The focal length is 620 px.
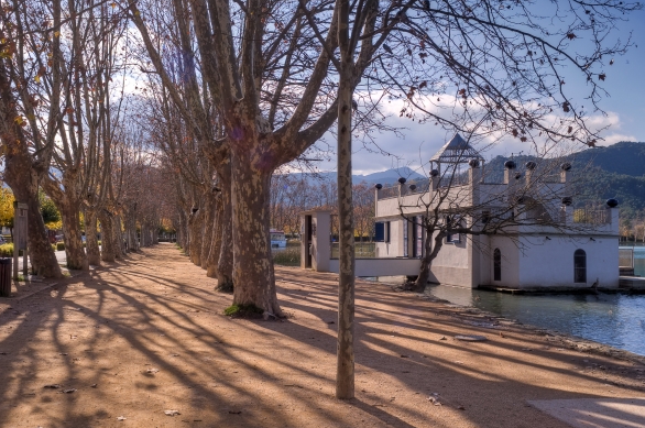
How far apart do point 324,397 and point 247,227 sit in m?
4.90

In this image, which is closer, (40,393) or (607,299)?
(40,393)

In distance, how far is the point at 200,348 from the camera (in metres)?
8.27

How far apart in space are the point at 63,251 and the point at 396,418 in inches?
2024

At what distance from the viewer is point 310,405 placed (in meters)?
5.62

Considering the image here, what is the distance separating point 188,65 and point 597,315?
1781cm

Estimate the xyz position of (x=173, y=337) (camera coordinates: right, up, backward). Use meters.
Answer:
(-2.21, -1.83, -9.13)

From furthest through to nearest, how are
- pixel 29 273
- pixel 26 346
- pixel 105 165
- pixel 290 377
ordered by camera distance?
1. pixel 105 165
2. pixel 29 273
3. pixel 26 346
4. pixel 290 377

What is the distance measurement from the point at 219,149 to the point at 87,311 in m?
4.65

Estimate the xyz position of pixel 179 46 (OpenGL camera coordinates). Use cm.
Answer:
(-400, 470, -1717)

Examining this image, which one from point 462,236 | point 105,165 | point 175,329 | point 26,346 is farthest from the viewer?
point 462,236

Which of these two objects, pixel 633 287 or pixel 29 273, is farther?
pixel 633 287

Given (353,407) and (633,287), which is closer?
(353,407)

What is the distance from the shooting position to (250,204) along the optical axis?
10.3 metres

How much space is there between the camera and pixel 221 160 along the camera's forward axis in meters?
14.5

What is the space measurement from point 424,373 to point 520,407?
5.79 feet

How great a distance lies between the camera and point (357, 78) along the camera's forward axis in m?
9.00

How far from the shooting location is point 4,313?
1107 cm

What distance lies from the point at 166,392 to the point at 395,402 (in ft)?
7.22

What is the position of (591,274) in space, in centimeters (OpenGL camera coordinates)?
(1465, -329, -3379)

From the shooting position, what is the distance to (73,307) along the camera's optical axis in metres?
12.4

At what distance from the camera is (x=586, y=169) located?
23.3 metres

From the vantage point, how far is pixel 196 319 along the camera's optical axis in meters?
10.9
